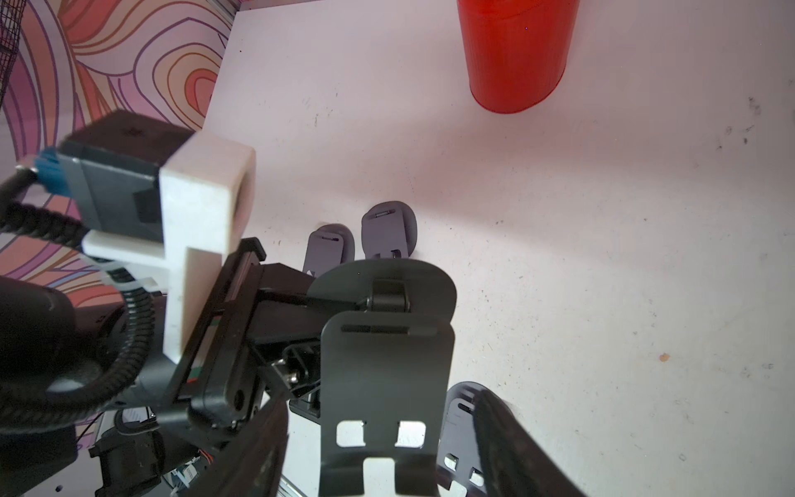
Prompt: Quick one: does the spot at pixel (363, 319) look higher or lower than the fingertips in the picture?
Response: Higher.

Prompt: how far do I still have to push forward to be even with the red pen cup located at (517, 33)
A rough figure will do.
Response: 23 centimeters.

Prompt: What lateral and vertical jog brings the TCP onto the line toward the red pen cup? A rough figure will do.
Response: Right: 11 centimeters, up: 14 centimeters.

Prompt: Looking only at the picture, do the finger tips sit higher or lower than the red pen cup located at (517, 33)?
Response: Lower.

